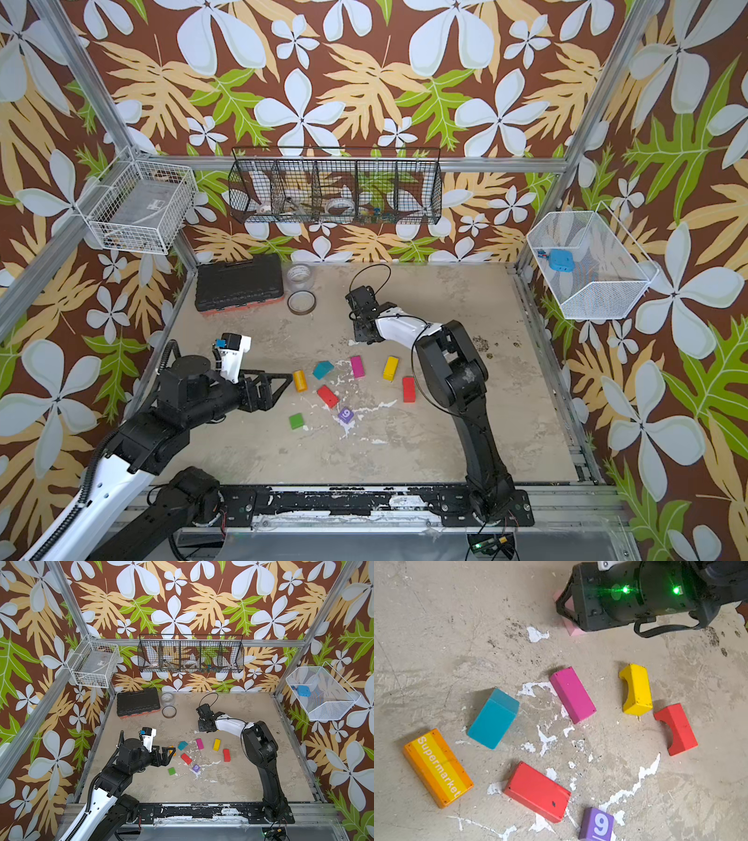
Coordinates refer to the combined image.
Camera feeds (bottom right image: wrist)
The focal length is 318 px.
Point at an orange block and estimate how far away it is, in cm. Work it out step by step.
Position in the image: (437, 768)
Edge pixels: (417, 737), (457, 798)
Size in the image = sqrt((457 - 417)^2 + (798 - 737)^2) = 73 px
True size: about 5.8 cm
Depth = focal length * true size / size in the image = 318 * 5.8 / 73 = 25.3 cm
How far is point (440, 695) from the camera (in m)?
0.302
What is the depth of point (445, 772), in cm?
26.4
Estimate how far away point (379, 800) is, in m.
0.246
